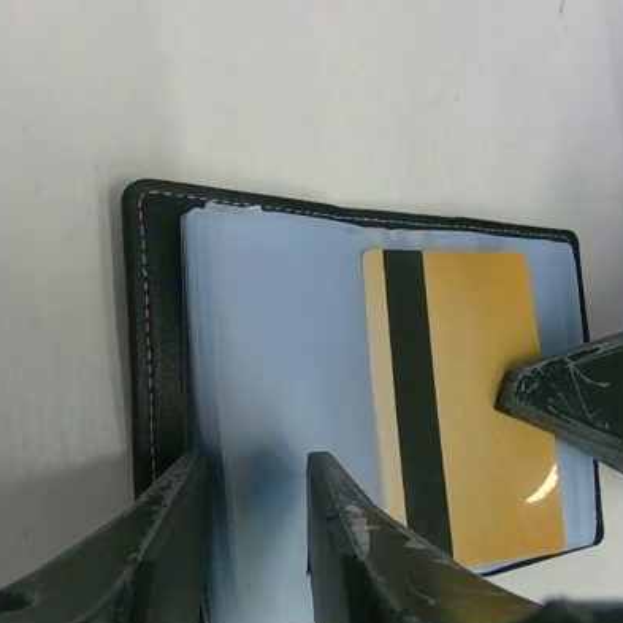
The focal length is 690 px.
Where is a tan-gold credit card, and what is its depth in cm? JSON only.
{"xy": [466, 460], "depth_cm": 18.7}
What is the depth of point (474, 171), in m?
0.20
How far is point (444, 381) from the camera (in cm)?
18.5
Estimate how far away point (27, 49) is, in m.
0.14
